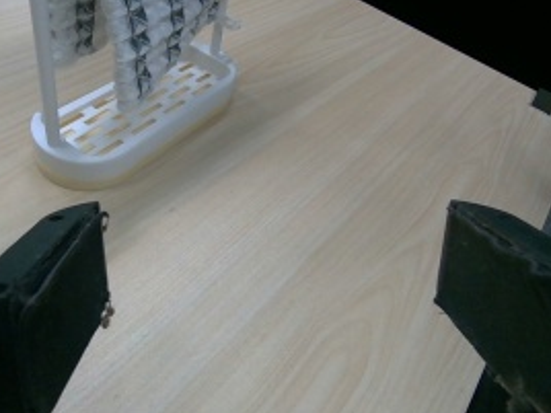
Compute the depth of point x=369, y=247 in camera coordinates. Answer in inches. 11.3 inches
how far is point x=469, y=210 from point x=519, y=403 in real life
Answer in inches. 1.3 inches
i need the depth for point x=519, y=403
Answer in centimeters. 7.7 centimeters
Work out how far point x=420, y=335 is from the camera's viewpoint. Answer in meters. 0.254 meters
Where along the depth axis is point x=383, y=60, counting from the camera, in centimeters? 46.0 centimeters
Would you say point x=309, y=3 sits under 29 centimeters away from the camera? no
